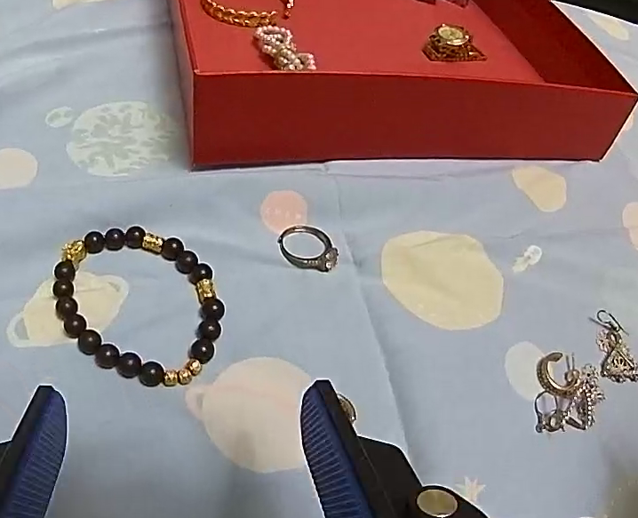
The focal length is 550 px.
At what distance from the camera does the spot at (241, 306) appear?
Close to 195 millimeters.

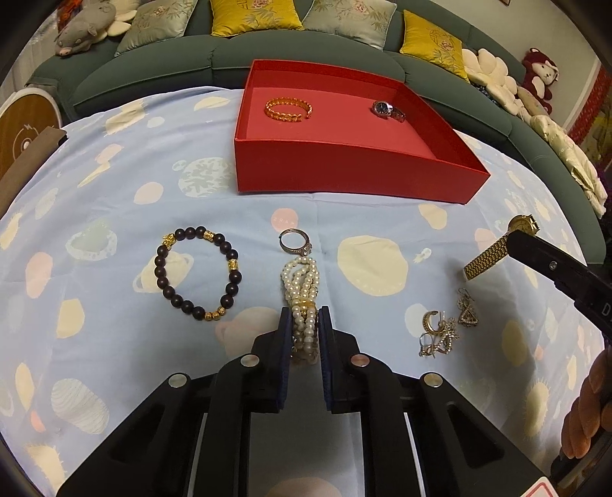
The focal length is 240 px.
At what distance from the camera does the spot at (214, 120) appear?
Close to 225 millimeters.

